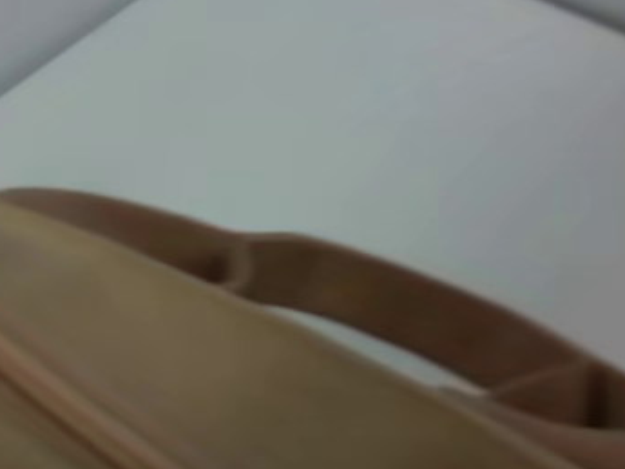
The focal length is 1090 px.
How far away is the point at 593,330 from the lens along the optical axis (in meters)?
0.45

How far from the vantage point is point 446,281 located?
48.2cm

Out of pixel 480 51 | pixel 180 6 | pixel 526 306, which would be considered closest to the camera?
pixel 526 306

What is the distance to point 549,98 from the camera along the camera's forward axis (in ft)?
1.80

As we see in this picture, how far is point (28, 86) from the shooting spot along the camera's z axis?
0.71 metres

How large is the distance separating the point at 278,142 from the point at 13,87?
0.743 ft

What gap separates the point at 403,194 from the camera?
21.08 inches

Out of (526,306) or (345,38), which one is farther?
(345,38)

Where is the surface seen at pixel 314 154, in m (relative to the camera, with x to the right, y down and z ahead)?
(0.001, -0.042, 0.575)

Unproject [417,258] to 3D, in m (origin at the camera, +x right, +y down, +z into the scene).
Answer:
(0.047, 0.011, 0.504)

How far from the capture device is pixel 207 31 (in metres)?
0.69

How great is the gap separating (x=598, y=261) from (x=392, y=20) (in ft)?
0.71

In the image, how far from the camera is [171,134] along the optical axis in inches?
24.71

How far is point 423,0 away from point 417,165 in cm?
13.3

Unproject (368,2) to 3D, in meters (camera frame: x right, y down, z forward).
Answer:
(0.033, -0.136, 0.648)

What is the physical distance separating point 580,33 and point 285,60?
165 mm

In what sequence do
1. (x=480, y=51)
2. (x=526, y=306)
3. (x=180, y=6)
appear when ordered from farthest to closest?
(x=180, y=6)
(x=480, y=51)
(x=526, y=306)

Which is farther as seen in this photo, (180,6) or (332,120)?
(180,6)

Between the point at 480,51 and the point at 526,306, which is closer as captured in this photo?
the point at 526,306

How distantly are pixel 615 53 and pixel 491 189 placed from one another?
0.327 feet

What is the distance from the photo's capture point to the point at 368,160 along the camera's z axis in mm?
559

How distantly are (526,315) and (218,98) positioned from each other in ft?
0.82

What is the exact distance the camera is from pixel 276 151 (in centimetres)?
58.8
